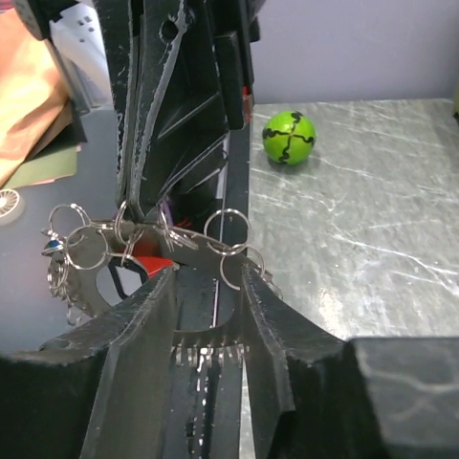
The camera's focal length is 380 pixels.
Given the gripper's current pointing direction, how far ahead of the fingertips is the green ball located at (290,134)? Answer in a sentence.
I'd say 37.7 cm.

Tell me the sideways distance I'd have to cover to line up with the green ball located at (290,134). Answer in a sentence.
That's 10.6 cm to the right.

